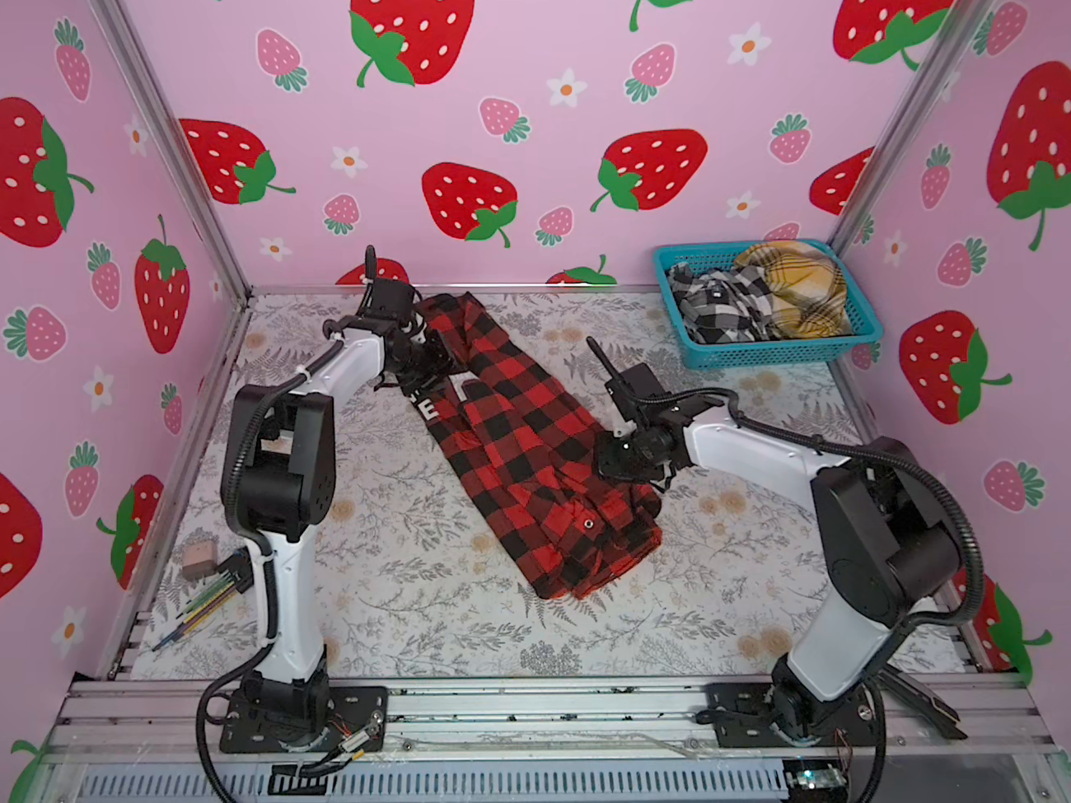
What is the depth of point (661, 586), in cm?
86.1
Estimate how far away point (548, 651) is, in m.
0.808
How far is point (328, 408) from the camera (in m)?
0.572
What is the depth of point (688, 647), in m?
0.811
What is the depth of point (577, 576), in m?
0.845
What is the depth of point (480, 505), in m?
0.932
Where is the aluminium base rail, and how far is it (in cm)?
(106, 741), 74.1 cm
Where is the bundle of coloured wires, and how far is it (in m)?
(203, 609), 0.829 m
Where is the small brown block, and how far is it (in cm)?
(198, 557), 86.4 cm
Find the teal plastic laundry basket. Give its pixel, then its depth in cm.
(734, 302), 108.6 cm
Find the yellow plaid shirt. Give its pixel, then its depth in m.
(807, 290), 1.088 m
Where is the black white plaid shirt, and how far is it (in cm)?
(717, 305), 107.1 cm
